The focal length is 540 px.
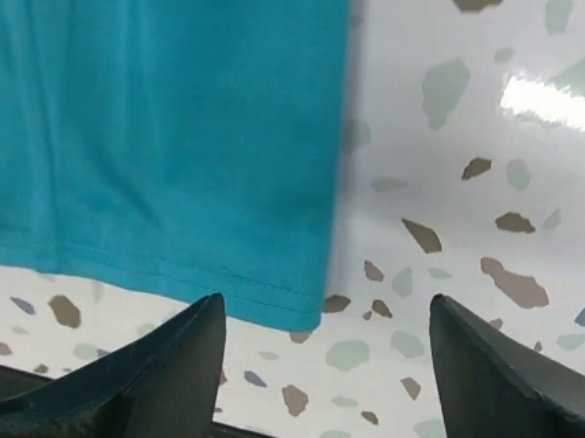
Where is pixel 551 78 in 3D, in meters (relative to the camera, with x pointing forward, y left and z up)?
(0.153, -0.076, 0.041)

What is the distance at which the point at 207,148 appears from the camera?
18.6 cm

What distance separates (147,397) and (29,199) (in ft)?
0.495

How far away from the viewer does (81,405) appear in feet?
0.243

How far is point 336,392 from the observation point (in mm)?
239

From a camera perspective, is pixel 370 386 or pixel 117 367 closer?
pixel 117 367

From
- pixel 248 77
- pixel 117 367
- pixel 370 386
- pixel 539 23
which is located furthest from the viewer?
pixel 370 386

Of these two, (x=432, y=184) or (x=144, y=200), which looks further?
(x=144, y=200)

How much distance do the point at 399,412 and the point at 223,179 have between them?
132 millimetres

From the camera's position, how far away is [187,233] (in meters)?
0.204

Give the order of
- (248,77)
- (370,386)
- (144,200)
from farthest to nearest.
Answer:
1. (370,386)
2. (144,200)
3. (248,77)

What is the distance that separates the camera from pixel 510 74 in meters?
0.155

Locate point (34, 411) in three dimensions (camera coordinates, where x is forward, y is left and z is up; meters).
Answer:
(0.070, 0.033, -0.025)

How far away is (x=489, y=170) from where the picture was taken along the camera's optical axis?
17.1 cm

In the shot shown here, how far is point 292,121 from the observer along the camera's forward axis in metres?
0.175

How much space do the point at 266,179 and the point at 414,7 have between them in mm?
73

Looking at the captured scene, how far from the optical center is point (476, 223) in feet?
0.598

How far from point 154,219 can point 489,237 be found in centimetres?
12.1

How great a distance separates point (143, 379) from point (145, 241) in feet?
0.411

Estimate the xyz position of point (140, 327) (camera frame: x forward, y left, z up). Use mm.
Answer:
(243, 67, -49)

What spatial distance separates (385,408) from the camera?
0.780 ft

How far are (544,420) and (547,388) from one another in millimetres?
15

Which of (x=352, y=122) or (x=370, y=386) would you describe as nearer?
(x=352, y=122)
